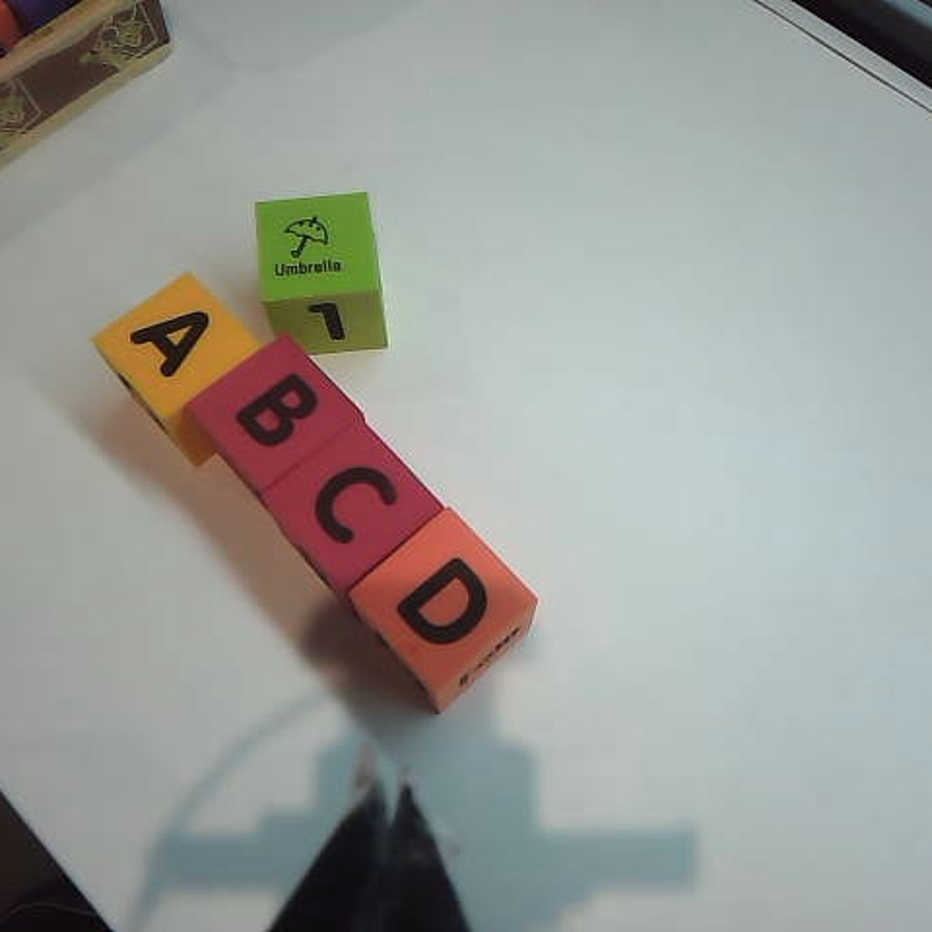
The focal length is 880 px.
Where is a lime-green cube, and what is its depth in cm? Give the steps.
Position in the image: (321, 265)
Edges: (311, 197), (326, 352)
Span in the image = sqrt((326 - 311)^2 + (352 - 197)^2) = 156 px
Real span ≈ 6.9 cm
Distance from the camera = focal length * real span / span in the image = 880 * 6.9 / 156 = 38.9 cm
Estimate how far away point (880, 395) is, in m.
0.42
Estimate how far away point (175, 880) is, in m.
0.33
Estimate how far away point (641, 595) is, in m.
0.38
